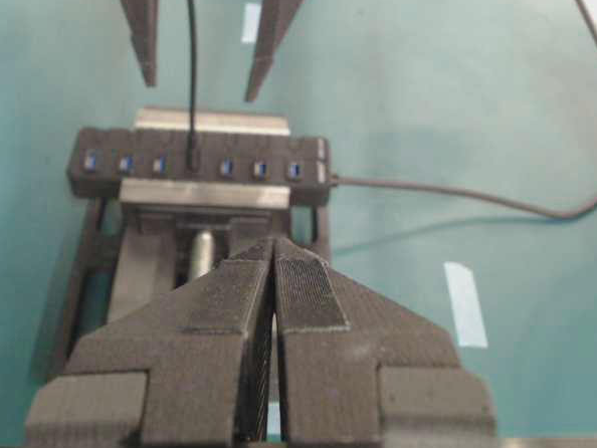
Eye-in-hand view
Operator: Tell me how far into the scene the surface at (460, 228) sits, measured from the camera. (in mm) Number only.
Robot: 446
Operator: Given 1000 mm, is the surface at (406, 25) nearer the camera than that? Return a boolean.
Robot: true
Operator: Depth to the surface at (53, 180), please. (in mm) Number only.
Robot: 440
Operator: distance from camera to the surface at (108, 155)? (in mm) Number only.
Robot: 387
